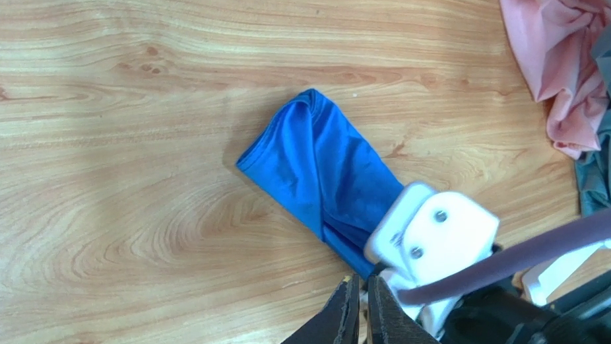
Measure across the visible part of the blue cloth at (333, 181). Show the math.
True size ≈ 7.7 cm
Edges: (299, 220), (367, 143)
Size in pixels = √((367 - 299)² + (220 - 143)²) = 103 px
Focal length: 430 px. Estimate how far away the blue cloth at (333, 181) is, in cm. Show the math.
Distance = focal length · true size / size in pixels = 430 · 7.7 / 103 = 32.1 cm
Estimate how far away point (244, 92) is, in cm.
28.6
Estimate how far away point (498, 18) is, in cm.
43.5
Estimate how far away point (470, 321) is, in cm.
23.7
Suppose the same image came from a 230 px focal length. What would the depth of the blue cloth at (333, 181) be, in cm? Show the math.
Distance = focal length · true size / size in pixels = 230 · 7.7 / 103 = 17.2 cm
